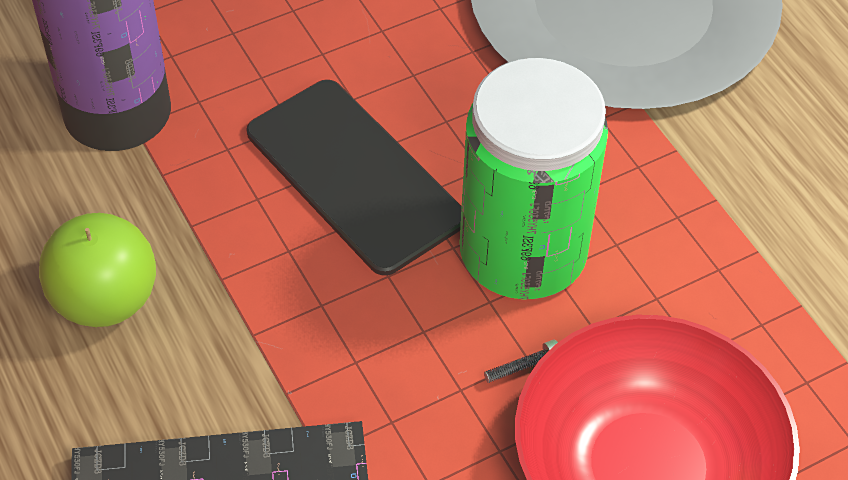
Which is nearer in depth, the jar located at 531,177 or point 687,75?
=> the jar located at 531,177
How far is the bolt located at 518,364 from where the picture was taken?
=> 101.5 centimetres
Does the phone located at 356,176 lie beyond 300 centimetres of the camera? Yes or no?
=> no
Estimate how far from the lens point 540,83 is.
=> 96.7 centimetres
